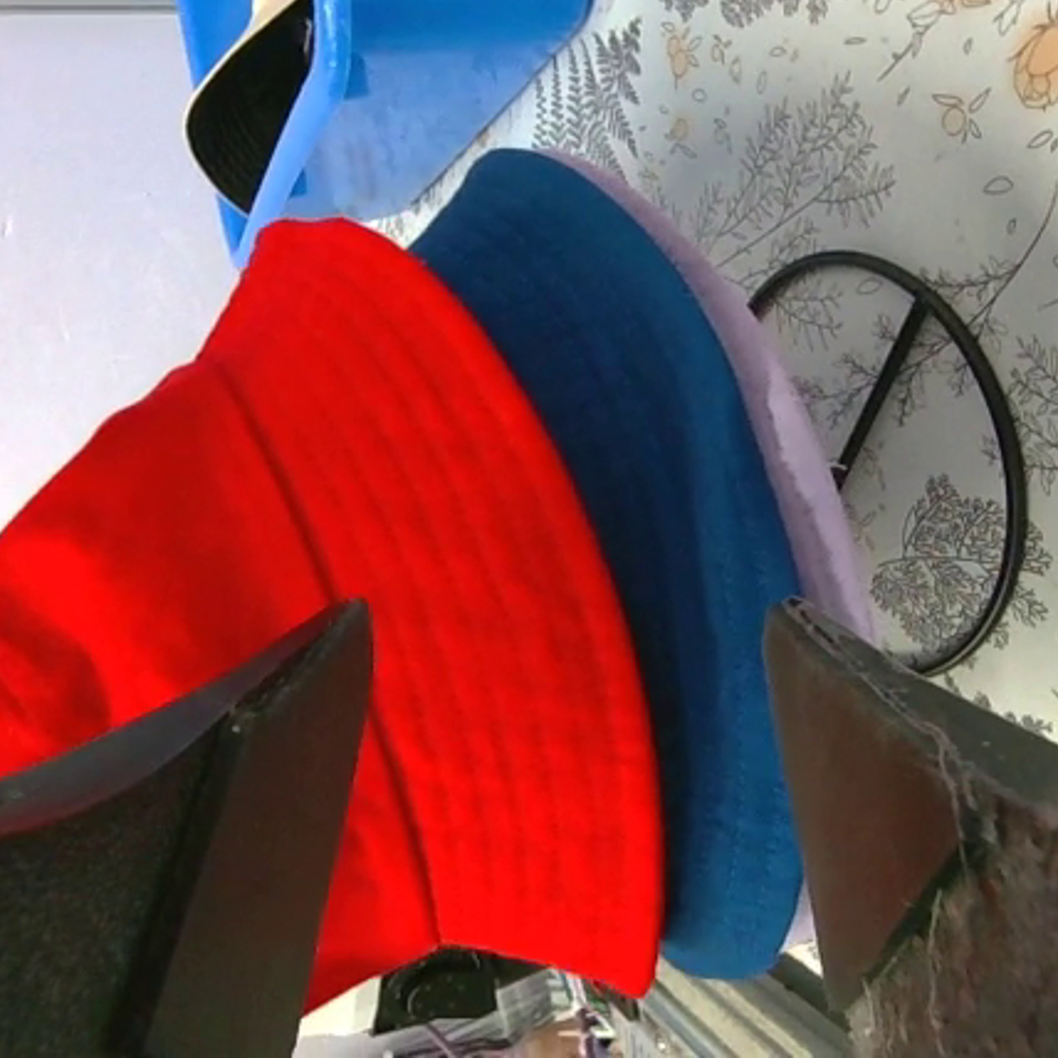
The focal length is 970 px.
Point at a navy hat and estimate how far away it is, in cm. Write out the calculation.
Position in the image: (596, 322)
Edge pixels: (516, 152), (791, 917)
Span in pixels = √((791 − 516)² + (917 − 152)²) = 813 px
Actual span ≈ 17.9 cm
Depth = focal length × actual span ÷ span in pixels = 970 × 17.9 ÷ 813 = 21.4 cm
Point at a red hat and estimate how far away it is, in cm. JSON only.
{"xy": [349, 446], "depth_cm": 19.3}
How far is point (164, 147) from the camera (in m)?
0.85
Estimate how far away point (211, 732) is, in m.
0.09
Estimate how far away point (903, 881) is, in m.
0.09
